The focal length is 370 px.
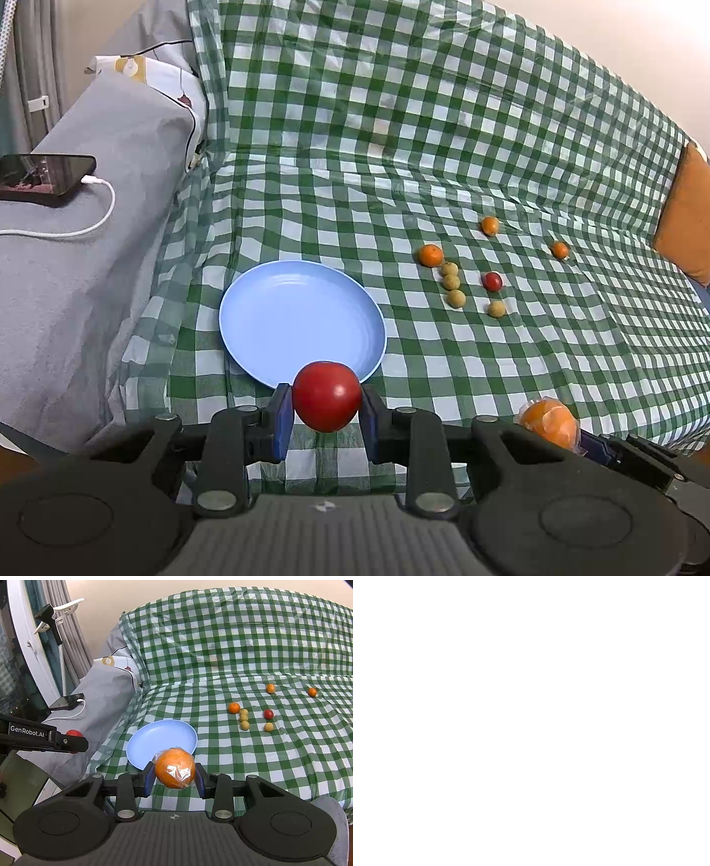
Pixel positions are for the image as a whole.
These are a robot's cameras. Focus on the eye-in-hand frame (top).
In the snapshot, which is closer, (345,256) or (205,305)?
(205,305)

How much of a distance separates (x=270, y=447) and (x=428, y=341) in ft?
1.35

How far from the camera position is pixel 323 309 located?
1.546ft

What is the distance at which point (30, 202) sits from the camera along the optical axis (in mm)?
252

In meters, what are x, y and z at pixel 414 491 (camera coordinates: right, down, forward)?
(0.012, 0.039, 0.063)

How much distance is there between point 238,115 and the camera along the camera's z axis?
2.115ft

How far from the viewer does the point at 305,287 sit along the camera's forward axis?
19.14 inches

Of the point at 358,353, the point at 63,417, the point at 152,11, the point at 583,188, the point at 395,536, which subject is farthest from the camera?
the point at 583,188

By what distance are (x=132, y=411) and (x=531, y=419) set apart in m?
0.32

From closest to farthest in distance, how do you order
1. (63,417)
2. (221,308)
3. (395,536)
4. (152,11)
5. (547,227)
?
(395,536), (63,417), (221,308), (152,11), (547,227)

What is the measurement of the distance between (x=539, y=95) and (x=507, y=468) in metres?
0.91

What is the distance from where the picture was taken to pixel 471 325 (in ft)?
1.74

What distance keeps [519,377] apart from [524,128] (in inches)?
23.65

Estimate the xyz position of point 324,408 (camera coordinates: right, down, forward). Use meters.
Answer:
(-0.011, 0.045, 0.135)

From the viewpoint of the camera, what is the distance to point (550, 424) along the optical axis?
0.596 feet

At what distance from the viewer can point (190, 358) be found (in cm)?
37.3

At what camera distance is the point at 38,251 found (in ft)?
0.77

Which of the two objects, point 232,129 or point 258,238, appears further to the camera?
point 232,129

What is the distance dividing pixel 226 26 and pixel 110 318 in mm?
571

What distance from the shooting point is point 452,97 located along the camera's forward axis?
0.71 meters

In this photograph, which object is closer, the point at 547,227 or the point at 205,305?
the point at 205,305

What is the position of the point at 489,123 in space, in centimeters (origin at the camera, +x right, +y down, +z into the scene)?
(31.4, -37.7, 74.9)

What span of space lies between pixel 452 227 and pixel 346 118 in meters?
0.31
